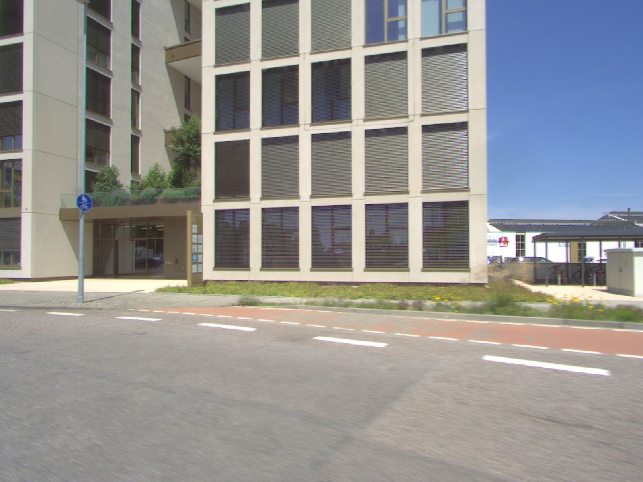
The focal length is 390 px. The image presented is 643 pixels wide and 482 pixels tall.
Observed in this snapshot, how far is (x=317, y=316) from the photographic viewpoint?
9704 millimetres

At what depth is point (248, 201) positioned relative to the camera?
20.7 meters

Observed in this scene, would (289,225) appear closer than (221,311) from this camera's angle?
No

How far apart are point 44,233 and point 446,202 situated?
24.2m

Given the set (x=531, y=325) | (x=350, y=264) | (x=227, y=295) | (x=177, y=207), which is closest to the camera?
(x=531, y=325)

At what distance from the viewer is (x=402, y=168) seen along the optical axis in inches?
746

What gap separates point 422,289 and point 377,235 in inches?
158

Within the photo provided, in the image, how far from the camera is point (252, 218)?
20.6m

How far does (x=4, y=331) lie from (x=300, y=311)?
6.41 metres

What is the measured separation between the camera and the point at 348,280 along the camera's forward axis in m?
19.2

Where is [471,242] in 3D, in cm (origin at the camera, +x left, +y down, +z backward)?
(-679, 5, -1787)

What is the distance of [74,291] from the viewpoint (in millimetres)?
16797

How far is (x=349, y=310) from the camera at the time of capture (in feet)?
36.5

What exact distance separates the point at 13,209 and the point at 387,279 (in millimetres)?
23628

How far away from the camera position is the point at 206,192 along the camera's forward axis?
21344 mm

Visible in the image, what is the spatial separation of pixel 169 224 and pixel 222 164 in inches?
305

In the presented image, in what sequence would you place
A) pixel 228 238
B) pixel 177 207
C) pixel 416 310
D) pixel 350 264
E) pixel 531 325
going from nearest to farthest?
pixel 531 325 → pixel 416 310 → pixel 350 264 → pixel 228 238 → pixel 177 207

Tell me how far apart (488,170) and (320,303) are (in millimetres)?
10786

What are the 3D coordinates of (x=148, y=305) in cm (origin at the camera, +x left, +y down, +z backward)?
(563, 201, -1279)

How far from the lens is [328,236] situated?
20045mm

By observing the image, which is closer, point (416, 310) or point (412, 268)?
point (416, 310)

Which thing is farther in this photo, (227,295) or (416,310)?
(227,295)

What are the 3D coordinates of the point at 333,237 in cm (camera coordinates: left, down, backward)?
(-62, -18, -1971)
